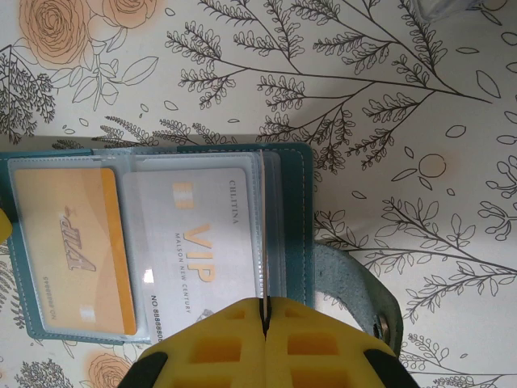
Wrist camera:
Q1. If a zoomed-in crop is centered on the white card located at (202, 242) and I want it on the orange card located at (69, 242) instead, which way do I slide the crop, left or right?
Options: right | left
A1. left

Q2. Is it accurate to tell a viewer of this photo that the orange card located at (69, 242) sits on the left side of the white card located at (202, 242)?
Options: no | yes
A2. yes

